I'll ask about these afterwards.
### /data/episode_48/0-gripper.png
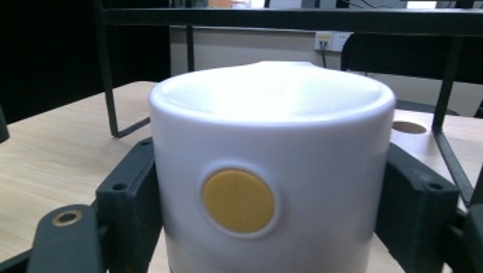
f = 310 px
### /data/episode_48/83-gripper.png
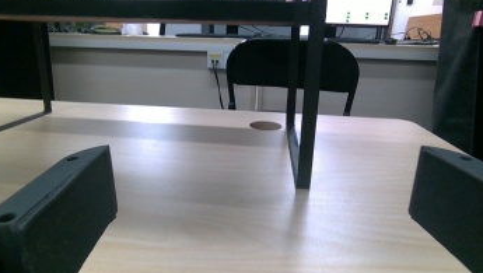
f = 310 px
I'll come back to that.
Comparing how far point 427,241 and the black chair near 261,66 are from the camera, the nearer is point 427,241.
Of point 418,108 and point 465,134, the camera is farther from point 418,108.
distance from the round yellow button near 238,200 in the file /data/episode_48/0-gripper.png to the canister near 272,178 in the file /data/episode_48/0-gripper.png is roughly 0.9 cm
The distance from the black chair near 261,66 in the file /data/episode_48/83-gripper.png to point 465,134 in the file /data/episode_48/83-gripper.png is 84.6 cm.
